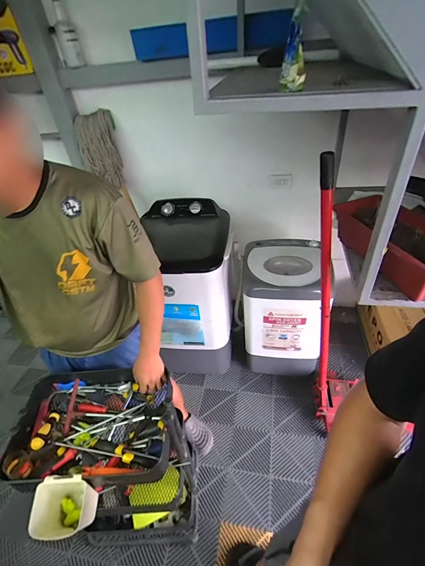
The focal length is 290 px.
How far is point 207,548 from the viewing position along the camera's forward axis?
1.153m

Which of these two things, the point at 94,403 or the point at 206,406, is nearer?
the point at 94,403

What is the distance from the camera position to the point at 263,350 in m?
1.572

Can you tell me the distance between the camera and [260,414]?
5.082 ft

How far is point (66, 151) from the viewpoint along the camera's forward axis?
1.604 meters

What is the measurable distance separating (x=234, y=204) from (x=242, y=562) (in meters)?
1.724

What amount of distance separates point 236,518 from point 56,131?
2.054 m

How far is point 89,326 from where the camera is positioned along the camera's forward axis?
847 millimetres

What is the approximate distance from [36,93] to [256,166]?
1.141 metres

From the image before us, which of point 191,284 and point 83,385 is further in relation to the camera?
point 191,284

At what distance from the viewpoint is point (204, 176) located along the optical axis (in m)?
1.686

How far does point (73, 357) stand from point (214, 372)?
96.2cm

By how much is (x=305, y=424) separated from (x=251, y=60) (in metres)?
1.630

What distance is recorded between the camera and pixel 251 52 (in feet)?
3.710

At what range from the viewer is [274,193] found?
167.3 centimetres

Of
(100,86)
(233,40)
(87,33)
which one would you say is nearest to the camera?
(233,40)

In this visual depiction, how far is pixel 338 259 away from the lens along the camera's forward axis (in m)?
1.759

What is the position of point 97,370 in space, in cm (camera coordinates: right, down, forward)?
(-37.5, 28.7, 95.2)

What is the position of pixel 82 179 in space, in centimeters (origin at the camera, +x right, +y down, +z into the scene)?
(-30.4, -24.2, 68.0)

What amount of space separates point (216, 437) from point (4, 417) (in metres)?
1.238

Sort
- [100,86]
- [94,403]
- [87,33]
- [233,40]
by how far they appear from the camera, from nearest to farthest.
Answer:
[94,403], [233,40], [87,33], [100,86]

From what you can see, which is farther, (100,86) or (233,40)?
(100,86)

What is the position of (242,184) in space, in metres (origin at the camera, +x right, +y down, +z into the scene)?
(0.175, -0.568, 1.680)
